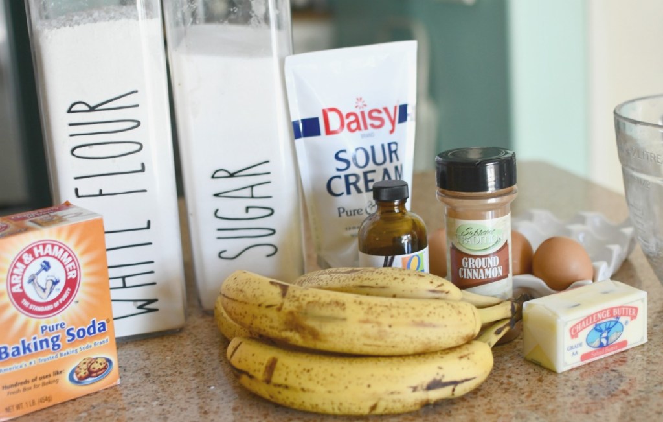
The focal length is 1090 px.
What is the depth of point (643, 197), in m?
0.804
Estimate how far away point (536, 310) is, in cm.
73.1
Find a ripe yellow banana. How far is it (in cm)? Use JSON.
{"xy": [353, 318], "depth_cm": 68.5}
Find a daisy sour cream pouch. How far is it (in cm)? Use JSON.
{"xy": [351, 135], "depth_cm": 86.9}
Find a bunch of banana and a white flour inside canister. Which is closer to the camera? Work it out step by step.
Bunch of banana: pixel (368, 332), depth ≈ 68.3 cm
White flour inside canister: pixel (115, 152), depth ≈ 78.6 cm
Depths: 68.3 < 78.6
Closer: bunch of banana
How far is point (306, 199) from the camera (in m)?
0.892
